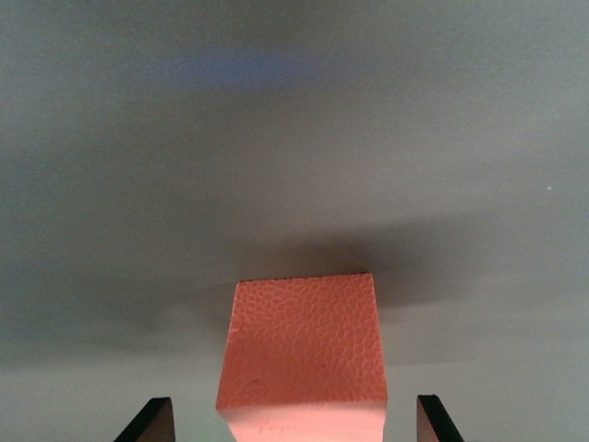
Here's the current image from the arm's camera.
<question>how far is the hand from the orange block at the finger tips</question>
<answer>Around 0.019 m</answer>
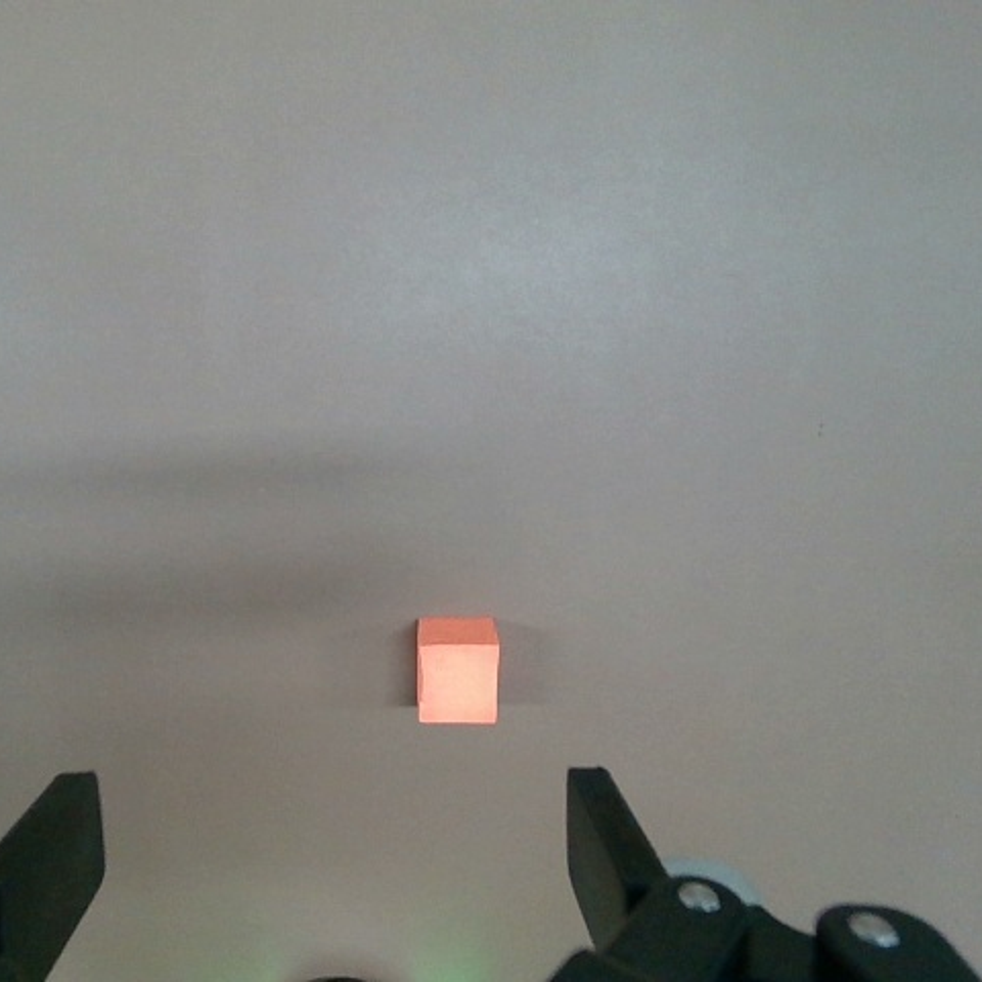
<question>how far is the hand from the orange block at the finger tips</question>
<answer>Around 0.433 m</answer>
